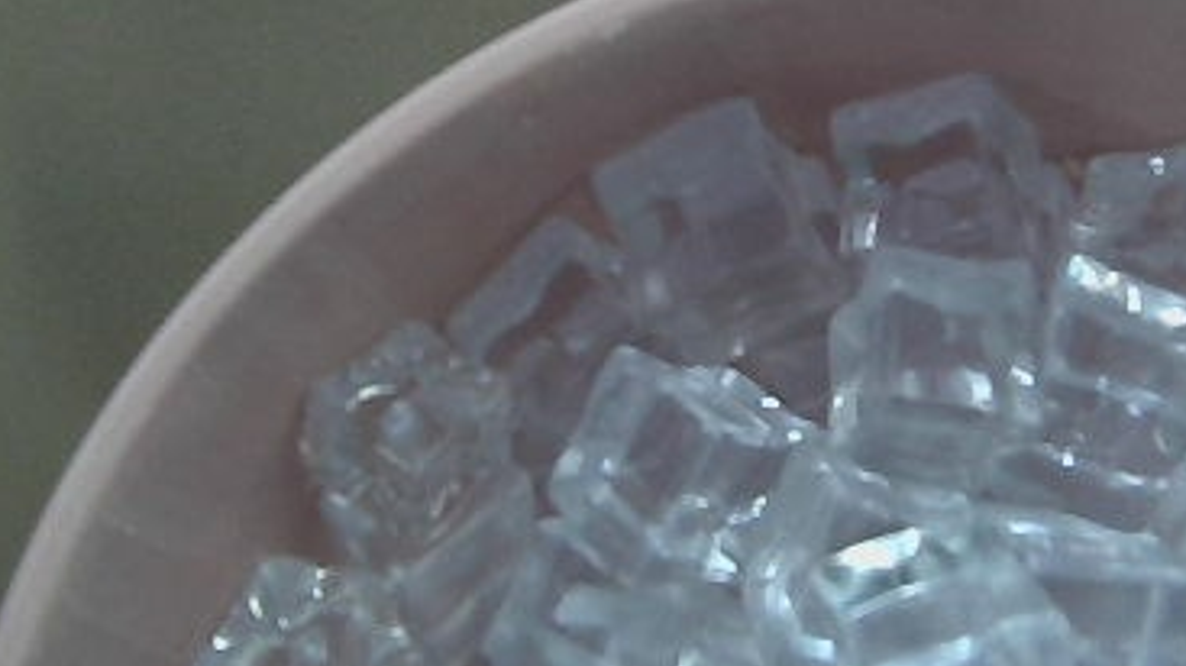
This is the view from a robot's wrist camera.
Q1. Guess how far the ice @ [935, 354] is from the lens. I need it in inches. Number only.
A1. 7.1

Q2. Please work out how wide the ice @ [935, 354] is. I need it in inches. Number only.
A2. 1.0

